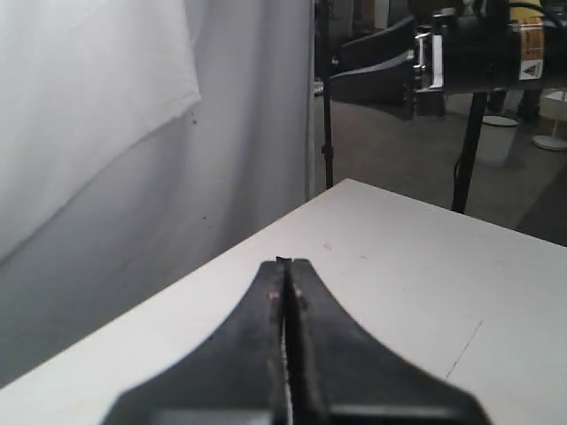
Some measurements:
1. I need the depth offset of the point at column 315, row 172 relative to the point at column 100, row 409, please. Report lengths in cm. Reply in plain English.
It's 110.0 cm farther away.
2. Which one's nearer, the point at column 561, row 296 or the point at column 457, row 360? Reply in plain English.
The point at column 457, row 360 is closer to the camera.
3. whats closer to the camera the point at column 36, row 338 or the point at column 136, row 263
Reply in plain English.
The point at column 36, row 338 sits closer.
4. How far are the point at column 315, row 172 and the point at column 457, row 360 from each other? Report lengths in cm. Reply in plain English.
My estimate is 108.5 cm.
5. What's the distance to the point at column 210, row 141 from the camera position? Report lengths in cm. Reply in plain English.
It's roughly 111.5 cm from the lens.
